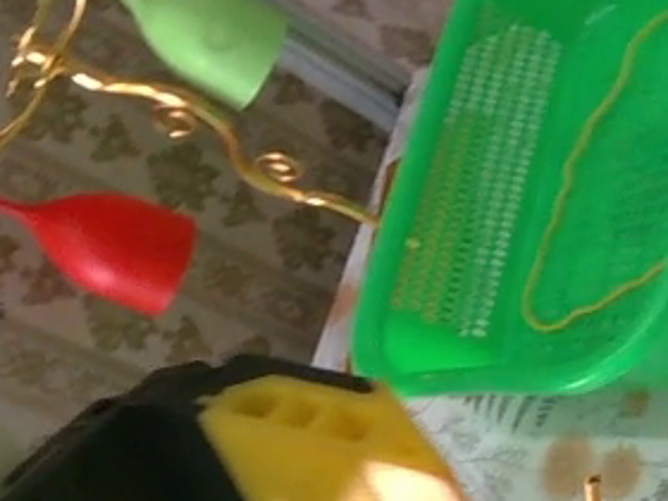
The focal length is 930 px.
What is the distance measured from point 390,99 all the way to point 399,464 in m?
0.82

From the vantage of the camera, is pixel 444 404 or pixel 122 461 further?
pixel 444 404

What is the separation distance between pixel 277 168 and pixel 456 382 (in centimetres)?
29.0

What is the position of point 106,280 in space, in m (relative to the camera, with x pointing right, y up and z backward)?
(-0.165, -0.022, -0.703)

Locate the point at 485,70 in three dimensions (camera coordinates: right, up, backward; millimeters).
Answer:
(109, 129, -659)

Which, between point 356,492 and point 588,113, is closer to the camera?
point 356,492

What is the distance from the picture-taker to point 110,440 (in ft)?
0.70

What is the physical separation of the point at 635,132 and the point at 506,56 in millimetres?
126

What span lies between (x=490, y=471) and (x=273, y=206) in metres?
0.43

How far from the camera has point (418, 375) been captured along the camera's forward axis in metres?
0.51

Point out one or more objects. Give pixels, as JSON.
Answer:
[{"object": "red glass", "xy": [108, 246]}, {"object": "green glass", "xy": [211, 32]}, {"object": "yellow-olive wire", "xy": [566, 175]}, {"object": "gold wire stand", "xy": [246, 165]}]

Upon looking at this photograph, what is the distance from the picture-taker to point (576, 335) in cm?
55.1

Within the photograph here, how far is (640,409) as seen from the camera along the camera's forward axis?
0.49m

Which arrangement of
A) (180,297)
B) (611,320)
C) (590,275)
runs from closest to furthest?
(611,320)
(590,275)
(180,297)

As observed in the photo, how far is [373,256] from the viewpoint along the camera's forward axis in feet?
1.99

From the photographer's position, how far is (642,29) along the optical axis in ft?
2.04

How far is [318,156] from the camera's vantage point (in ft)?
3.19

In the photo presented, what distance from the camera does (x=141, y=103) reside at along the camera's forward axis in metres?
0.89
